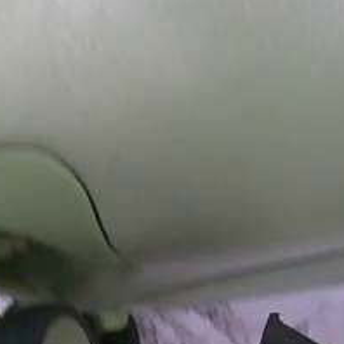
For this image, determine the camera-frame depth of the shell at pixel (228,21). Approx. 11.8 cm
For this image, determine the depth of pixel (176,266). Approx. 15.1 cm
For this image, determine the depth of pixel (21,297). Approx. 17.7 cm
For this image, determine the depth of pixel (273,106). Approx. 12.3 cm
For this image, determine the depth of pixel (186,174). Approx. 12.8 cm
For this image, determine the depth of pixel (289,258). Approx. 15.4 cm
